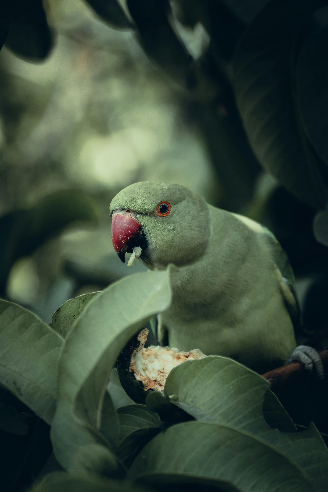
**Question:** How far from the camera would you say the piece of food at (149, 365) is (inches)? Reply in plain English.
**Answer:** The range from the camera to the piece of food at (149, 365) is 9.9 in.

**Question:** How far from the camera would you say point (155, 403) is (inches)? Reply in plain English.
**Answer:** The range from the camera to point (155, 403) is 8.2 in.

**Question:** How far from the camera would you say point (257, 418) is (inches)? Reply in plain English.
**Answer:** The range from the camera to point (257, 418) is 8.0 in.

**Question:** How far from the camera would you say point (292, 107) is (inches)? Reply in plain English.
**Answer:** The range from the camera to point (292, 107) is 13.6 in.

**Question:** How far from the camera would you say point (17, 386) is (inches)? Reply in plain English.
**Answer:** The range from the camera to point (17, 386) is 7.6 in.

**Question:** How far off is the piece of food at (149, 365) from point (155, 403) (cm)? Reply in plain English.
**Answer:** Point (155, 403) and the piece of food at (149, 365) are 4.4 cm apart.

